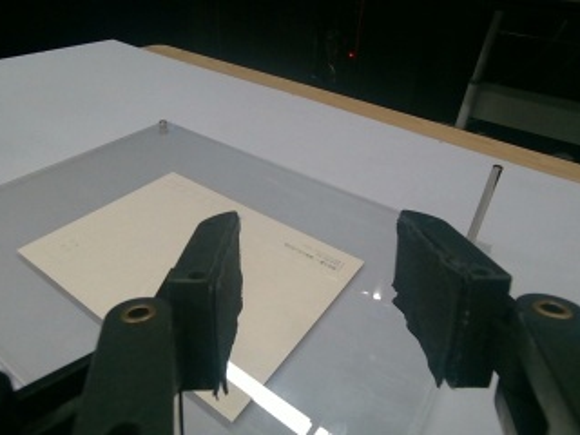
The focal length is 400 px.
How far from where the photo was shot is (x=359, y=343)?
213 millimetres

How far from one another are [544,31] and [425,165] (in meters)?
1.58

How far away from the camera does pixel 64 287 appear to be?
0.751ft

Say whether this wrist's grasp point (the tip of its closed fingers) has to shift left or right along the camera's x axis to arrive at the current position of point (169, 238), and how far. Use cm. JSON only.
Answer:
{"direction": "left", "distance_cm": 9.0}

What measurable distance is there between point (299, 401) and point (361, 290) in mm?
83

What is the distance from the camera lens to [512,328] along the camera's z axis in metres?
0.07

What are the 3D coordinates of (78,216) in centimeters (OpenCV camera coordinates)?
(-15.5, -0.1, 28.5)

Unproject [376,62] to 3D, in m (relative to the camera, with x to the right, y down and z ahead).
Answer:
(0.421, -0.759, 1.932)

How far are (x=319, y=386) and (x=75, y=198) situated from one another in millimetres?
233

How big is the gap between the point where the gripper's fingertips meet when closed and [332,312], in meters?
0.13

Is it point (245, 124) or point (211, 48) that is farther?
point (211, 48)

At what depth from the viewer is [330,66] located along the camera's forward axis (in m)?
1.96

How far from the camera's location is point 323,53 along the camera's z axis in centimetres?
187.5

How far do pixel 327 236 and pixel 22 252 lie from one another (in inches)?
7.99

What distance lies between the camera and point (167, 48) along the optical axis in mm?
740

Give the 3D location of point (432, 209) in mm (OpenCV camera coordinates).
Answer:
(116, -7, 324)

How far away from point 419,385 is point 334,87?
1.95 m

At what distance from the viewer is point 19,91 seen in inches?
18.38

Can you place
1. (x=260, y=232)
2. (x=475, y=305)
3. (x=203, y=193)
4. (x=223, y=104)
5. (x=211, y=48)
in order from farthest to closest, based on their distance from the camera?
(x=211, y=48) > (x=223, y=104) > (x=203, y=193) > (x=260, y=232) > (x=475, y=305)

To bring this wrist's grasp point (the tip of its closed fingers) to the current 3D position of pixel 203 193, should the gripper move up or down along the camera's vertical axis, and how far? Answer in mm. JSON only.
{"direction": "up", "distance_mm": 26}

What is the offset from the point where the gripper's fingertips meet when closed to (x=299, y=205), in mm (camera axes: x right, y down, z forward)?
(1, -16, 202)

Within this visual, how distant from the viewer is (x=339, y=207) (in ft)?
1.04

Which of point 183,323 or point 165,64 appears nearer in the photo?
point 183,323

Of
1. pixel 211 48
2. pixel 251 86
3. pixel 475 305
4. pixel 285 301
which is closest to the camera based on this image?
pixel 475 305

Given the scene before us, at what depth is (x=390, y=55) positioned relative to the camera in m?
1.84

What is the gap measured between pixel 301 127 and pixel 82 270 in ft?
0.91

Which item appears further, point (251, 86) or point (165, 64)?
point (165, 64)
